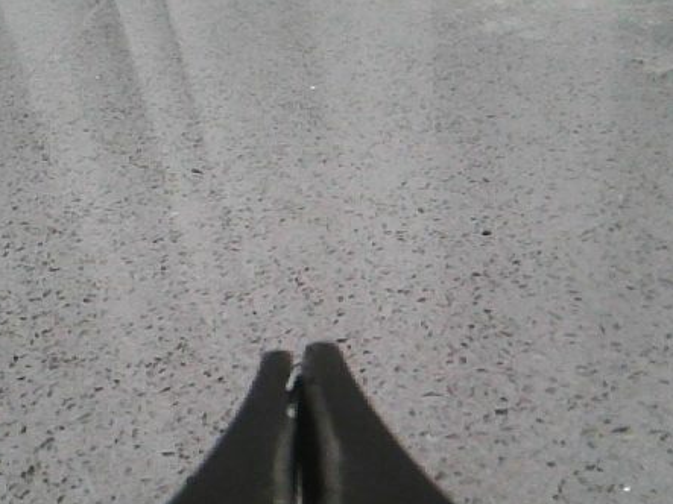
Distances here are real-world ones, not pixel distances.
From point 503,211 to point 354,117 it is 104mm.
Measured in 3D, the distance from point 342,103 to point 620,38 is 162mm.
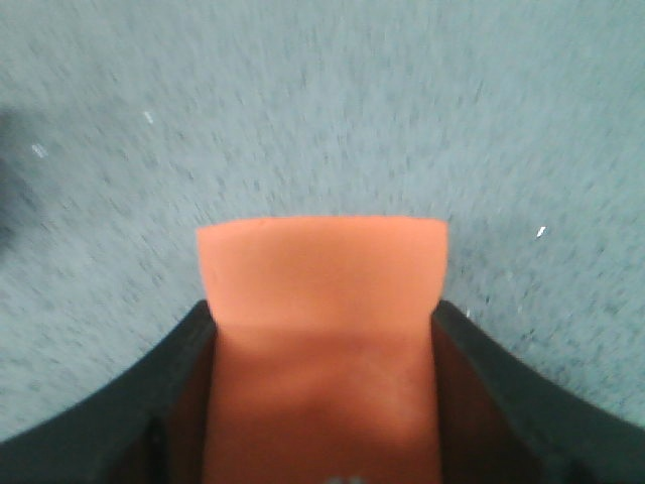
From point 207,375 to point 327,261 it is 33mm.
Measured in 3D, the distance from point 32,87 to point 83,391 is 153mm.
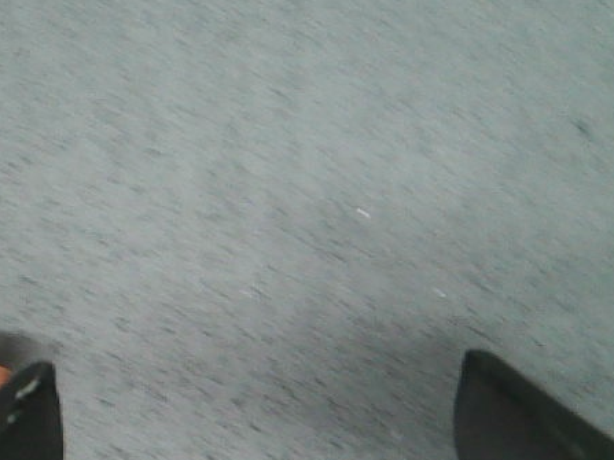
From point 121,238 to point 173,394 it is 85mm.
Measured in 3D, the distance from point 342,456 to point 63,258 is 170mm.
